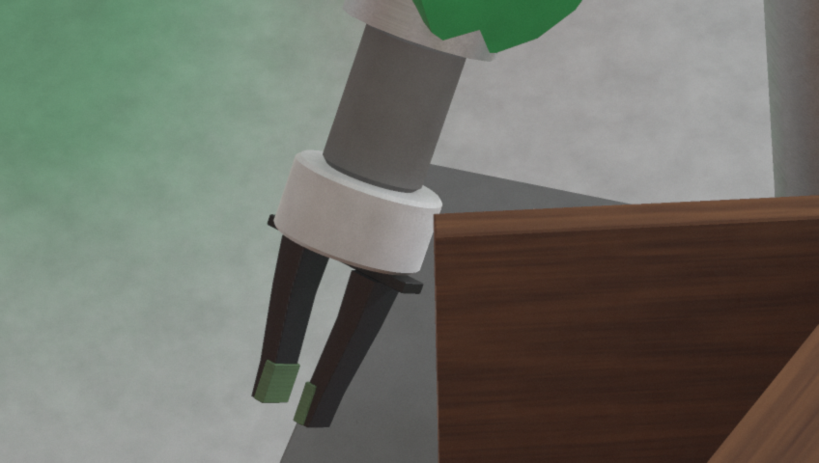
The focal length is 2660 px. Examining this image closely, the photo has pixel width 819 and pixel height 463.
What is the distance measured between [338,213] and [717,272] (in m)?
0.239

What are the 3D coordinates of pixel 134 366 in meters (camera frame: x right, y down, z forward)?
(-0.297, 0.146, 2.877)

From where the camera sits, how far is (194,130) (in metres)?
3.127

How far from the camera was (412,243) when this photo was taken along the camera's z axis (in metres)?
1.322

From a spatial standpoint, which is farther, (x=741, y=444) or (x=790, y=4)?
(x=790, y=4)

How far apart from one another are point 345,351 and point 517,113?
5.970 feet

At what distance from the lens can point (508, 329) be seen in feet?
3.800

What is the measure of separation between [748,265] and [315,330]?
1791 mm

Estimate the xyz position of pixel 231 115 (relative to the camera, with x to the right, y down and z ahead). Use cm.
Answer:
(-21.1, -13.8, 314.3)

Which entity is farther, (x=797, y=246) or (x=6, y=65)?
(x=6, y=65)

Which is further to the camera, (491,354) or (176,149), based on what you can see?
(176,149)

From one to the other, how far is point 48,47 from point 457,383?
2.120m

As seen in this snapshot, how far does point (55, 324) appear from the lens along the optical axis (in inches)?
114.99

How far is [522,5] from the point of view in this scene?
4.260 ft

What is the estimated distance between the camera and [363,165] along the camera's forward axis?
1.314 meters

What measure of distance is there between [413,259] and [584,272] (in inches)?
8.18

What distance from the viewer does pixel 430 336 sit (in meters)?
1.705

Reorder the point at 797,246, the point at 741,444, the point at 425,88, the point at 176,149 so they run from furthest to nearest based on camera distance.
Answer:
1. the point at 176,149
2. the point at 425,88
3. the point at 797,246
4. the point at 741,444

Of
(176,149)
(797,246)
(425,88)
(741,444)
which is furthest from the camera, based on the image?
(176,149)

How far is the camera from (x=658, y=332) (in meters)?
1.164

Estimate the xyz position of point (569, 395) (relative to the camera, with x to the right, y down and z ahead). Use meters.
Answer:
(0.072, 0.074, 1.193)

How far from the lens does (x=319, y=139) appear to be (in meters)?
3.112

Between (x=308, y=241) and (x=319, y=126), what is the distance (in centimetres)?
181.9
